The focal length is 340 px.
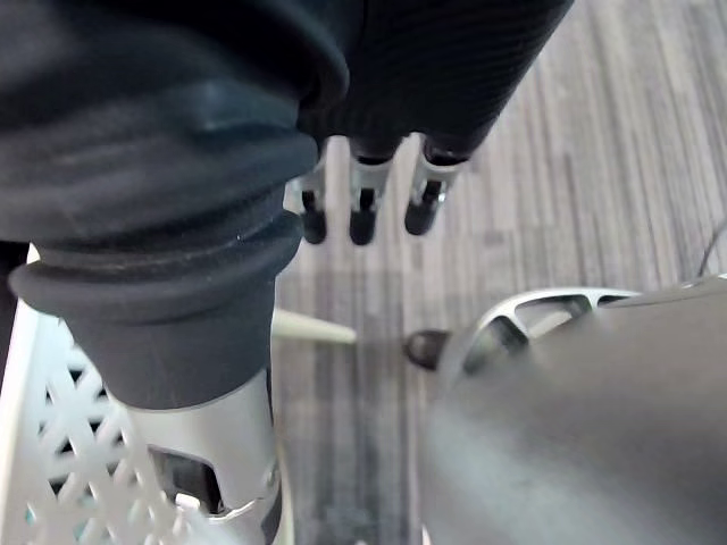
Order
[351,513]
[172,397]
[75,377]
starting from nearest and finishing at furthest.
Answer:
[172,397]
[75,377]
[351,513]

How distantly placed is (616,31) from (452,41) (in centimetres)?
92.4

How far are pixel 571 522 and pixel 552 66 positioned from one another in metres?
0.827

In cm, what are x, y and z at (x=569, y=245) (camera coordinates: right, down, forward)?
(38.9, -7.2, 62.2)

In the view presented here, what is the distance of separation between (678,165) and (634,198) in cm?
10.2

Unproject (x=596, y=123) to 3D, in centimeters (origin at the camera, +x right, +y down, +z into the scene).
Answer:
(46.0, -30.9, 65.0)

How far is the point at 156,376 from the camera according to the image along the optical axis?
0.215 feet

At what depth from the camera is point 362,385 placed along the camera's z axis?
1.991 feet

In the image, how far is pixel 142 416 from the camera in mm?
77

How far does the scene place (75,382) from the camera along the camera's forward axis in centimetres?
16.6

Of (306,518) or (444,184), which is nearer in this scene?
(444,184)

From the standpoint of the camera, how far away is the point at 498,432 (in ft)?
0.363

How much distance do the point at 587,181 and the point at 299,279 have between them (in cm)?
56.5

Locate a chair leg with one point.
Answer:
(312, 328)

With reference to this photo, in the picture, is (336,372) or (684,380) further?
(336,372)

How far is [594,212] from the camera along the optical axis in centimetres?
62.8

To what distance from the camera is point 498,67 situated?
2.38 inches

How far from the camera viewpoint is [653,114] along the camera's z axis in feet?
2.113
